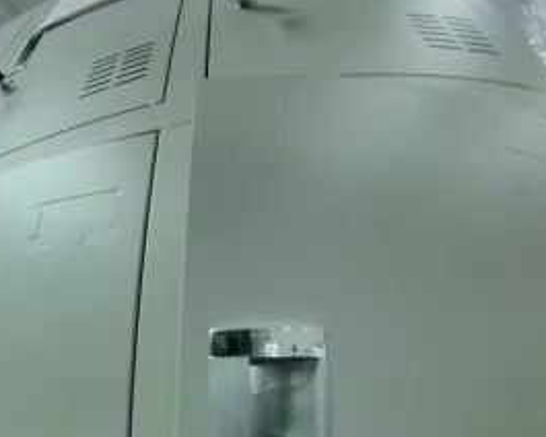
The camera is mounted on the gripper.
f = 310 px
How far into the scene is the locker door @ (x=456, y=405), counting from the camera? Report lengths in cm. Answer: 11.9
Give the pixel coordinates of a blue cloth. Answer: blue cloth not visible
